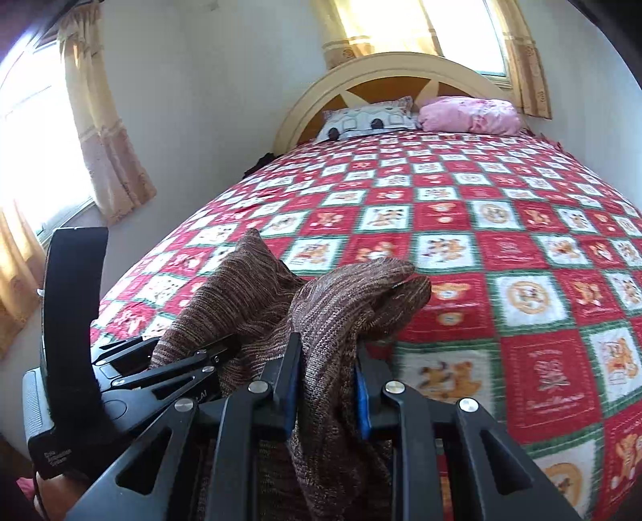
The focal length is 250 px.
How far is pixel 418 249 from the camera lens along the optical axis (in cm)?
29.5

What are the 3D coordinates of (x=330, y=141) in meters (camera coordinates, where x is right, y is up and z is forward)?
(0.043, 0.793, 1.302)

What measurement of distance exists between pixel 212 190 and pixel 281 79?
101.2 centimetres

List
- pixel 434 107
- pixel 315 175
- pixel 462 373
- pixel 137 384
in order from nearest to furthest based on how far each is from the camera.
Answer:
pixel 137 384
pixel 462 373
pixel 315 175
pixel 434 107

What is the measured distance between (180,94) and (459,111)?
75.70 inches

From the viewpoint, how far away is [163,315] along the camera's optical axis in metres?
0.328

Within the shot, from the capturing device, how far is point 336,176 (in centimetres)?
66.0

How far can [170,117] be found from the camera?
125.5 cm

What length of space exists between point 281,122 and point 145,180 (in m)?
1.069

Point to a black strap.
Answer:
[74, 321]

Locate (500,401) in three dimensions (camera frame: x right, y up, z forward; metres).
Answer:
(0.122, -0.087, 0.120)

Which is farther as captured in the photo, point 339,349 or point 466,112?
point 466,112

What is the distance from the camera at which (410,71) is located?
1066 mm

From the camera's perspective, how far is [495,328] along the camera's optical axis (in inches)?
6.72

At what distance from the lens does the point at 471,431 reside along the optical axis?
50 millimetres

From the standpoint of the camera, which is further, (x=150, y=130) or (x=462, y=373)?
(x=150, y=130)

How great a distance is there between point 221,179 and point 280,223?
1.672m

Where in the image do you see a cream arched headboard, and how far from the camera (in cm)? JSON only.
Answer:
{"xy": [385, 76], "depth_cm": 114.3}

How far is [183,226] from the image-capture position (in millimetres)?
702
